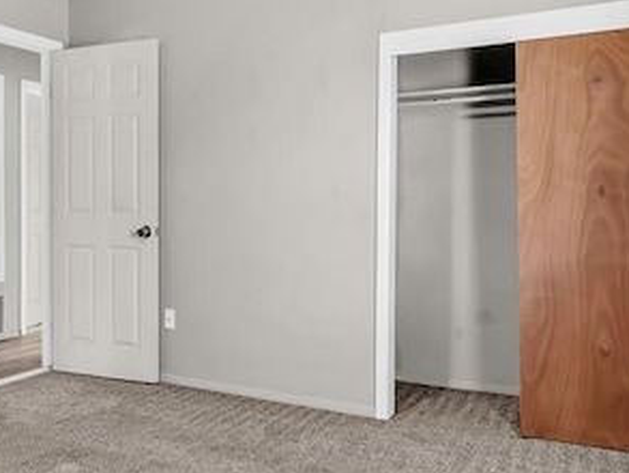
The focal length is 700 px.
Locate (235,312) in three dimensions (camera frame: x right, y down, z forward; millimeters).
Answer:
(-463, 435, 3960)

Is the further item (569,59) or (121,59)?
(121,59)

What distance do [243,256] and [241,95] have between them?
35.9 inches

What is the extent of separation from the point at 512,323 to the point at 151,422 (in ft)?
6.97

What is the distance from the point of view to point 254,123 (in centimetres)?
387

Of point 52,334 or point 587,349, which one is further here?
point 52,334

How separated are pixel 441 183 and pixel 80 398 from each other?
96.0 inches

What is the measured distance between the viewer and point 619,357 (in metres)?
3.20

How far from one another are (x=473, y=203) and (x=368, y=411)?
141cm

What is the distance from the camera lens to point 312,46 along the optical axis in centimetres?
371

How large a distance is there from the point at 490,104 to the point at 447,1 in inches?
34.8

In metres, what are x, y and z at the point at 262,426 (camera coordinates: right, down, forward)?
(-0.26, 0.92, 3.37)

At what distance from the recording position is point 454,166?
4245mm

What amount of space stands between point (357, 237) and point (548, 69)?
1190 mm

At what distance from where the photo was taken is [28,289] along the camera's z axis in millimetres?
5649

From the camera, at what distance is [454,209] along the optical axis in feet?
14.0

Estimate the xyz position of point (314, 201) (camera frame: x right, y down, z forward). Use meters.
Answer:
(-0.01, -0.19, 3.74)

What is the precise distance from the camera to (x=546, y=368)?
10.8 feet

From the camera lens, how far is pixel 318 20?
3690mm

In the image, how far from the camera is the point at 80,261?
4.29 metres
